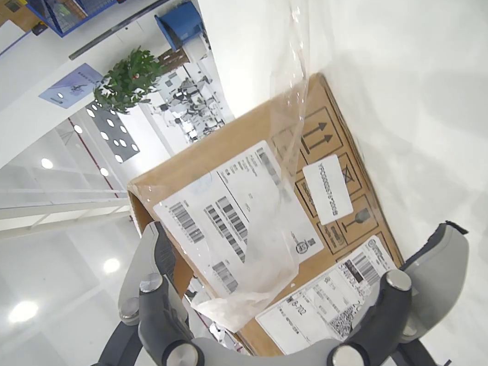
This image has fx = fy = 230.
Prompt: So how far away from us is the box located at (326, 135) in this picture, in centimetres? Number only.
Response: 19.5

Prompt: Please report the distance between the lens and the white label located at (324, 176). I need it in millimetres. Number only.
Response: 195

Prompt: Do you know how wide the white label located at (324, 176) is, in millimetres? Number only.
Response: 33

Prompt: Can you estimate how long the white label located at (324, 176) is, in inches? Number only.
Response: 2.1

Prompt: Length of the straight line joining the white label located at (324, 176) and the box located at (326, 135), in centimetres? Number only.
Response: 3.5

